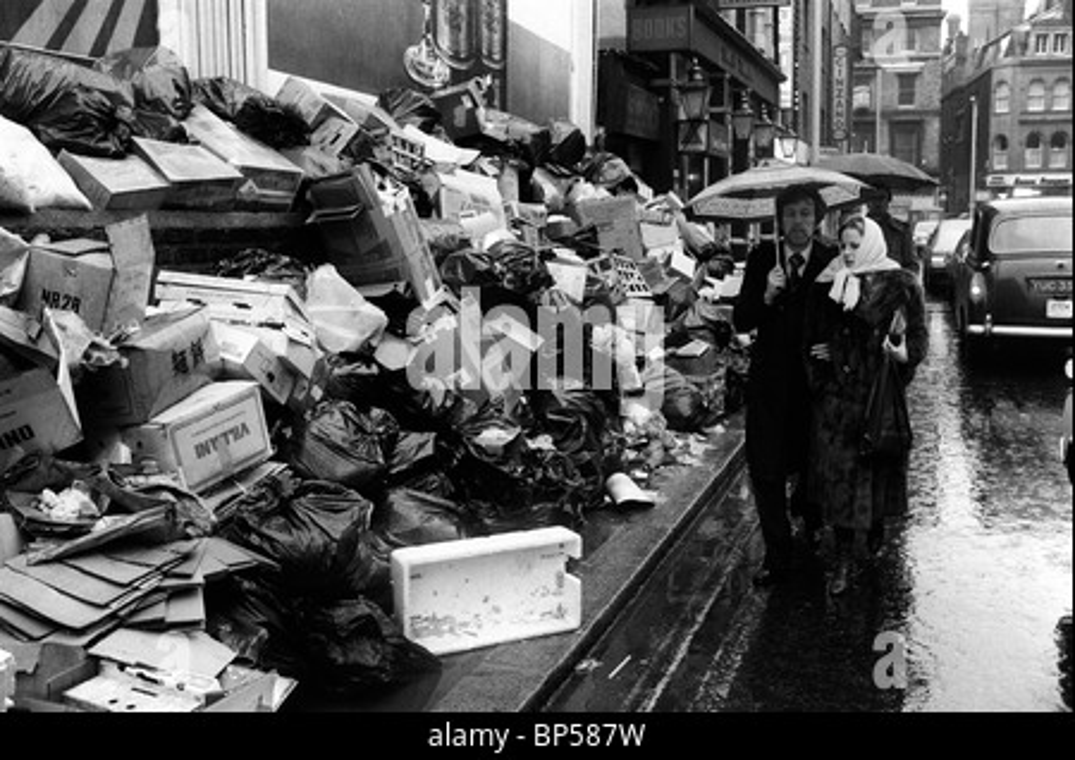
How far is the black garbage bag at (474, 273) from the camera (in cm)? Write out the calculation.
Opposite edges: (439, 269), (498, 270)
Real size ≈ 35.1 cm
Size in the image = √((498 − 439)² + (270 − 269)²) = 59 px
Focal length ≈ 1160 px
Distance from the camera = focal length × real size ÷ size in the image = 1160 × 35.1 ÷ 59 = 690.1 cm
